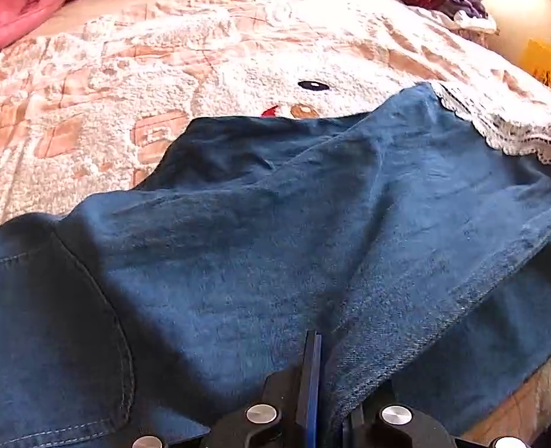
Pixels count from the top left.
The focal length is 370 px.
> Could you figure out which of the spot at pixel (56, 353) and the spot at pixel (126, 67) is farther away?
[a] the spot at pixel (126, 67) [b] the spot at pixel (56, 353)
a
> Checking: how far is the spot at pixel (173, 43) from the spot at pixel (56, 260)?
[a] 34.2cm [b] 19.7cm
a
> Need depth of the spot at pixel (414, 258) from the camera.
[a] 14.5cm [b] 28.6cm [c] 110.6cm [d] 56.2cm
a
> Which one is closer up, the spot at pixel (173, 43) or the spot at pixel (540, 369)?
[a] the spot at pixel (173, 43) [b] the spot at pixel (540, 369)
b
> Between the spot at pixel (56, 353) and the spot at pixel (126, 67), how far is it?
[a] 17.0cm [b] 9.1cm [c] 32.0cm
c
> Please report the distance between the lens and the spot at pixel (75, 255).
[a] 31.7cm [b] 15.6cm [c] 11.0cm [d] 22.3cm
b
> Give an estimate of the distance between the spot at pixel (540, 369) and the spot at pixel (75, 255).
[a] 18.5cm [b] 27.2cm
b
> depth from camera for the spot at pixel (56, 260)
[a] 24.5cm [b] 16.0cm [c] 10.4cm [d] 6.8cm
b
